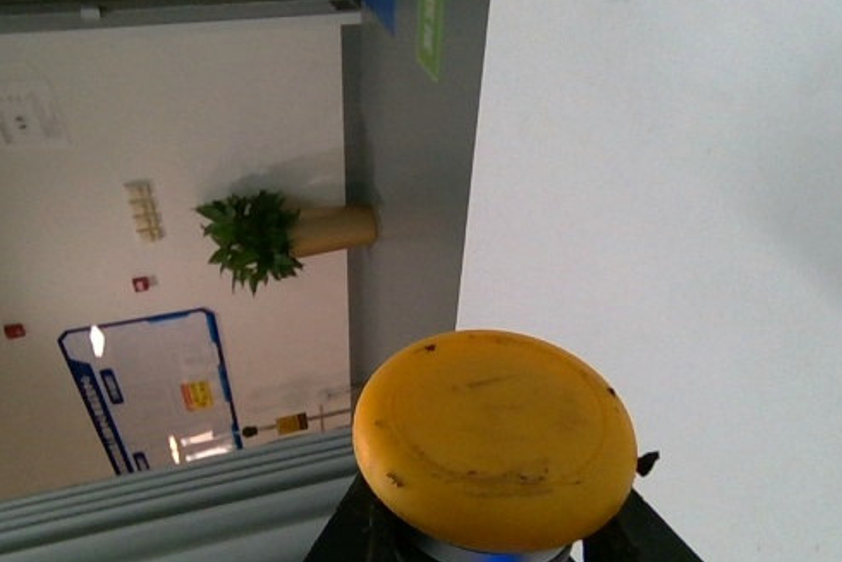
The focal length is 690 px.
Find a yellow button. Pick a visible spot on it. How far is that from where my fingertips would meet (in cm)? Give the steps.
Where the fingertips would meet: at (465, 481), depth ≈ 10.0 cm
Yellow button: at (495, 439), depth ≈ 8.0 cm
Ahead = object depth - fingertip depth = 8.0 - 10.0 = -2.0 cm
Right of the fingertips ≈ 0.2 cm
Down from the fingertips ≈ -0.9 cm
Total distance = √(ahead² + right² + down²) = √((-2.0)² + 0.2² + (-0.9)²) = 2.2 cm
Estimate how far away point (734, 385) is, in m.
0.266
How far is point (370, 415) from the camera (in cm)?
8.2
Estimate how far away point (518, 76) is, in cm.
39.0
